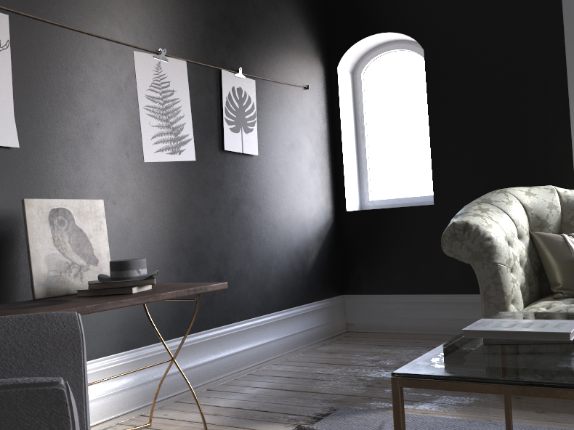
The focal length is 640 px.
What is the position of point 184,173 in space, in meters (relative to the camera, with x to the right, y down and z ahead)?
(-0.66, -0.26, 4.15)

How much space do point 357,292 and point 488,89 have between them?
2.07 meters

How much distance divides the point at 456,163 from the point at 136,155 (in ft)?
8.83

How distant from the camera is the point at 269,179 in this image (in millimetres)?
4955

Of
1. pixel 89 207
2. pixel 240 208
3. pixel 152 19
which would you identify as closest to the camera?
pixel 89 207

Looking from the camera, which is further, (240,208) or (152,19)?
(240,208)

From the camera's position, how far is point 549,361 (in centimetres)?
164

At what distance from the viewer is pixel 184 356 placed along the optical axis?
13.2 feet

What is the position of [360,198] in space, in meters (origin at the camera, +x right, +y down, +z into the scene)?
(0.70, -0.15, 6.06)

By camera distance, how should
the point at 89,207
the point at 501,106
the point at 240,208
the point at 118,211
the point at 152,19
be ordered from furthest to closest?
the point at 501,106
the point at 240,208
the point at 152,19
the point at 118,211
the point at 89,207

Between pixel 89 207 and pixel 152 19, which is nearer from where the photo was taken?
pixel 89 207

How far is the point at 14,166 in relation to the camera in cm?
313

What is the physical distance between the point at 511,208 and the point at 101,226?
7.89 ft

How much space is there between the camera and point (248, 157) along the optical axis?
4750 mm

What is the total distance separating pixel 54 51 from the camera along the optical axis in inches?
133

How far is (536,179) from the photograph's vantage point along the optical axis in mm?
4912

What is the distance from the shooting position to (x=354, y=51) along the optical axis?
586 centimetres

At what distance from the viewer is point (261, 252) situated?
4812 millimetres

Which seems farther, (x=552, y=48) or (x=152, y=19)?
(x=552, y=48)

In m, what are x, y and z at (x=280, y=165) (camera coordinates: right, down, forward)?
(-0.05, -0.39, 5.10)

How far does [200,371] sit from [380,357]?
4.26 ft

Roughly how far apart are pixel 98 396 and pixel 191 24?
7.91ft

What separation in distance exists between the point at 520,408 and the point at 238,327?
6.64 feet
